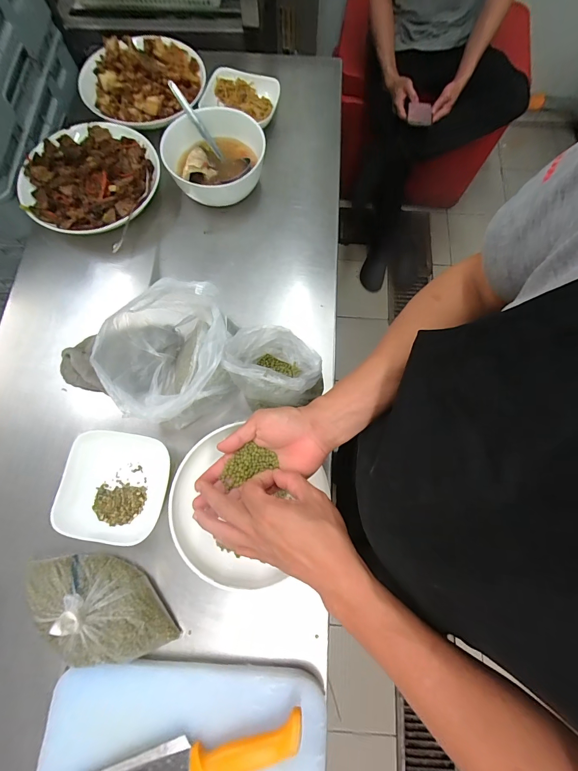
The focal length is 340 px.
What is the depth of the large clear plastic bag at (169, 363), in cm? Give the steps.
Opposite edges: (167, 278), (167, 426)
Real size: about 22.8 cm
Size in the image = 426 - 278 = 148 px
Distance = focal length * real size / size in the image = 340 * 22.8 / 148 = 52.4 cm
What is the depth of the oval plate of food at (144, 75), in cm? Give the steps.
Opposite edges: (77, 82), (205, 82)
Real size: about 25.7 cm
Size in the image = 205 - 77 = 128 px
Distance = focal length * real size / size in the image = 340 * 25.7 / 128 = 68.3 cm
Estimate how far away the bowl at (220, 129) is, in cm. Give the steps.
Opposite edges: (159, 149), (266, 149)
Real size: about 20.2 cm
Size in the image = 266 - 159 = 107 px
Distance = focal length * real size / size in the image = 340 * 20.2 / 107 = 64.2 cm
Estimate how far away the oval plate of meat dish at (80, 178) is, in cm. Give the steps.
Opposite edges: (17, 178), (159, 178)
Real size: about 26.7 cm
Size in the image = 159 - 17 = 142 px
Distance = focal length * real size / size in the image = 340 * 26.7 / 142 = 63.9 cm
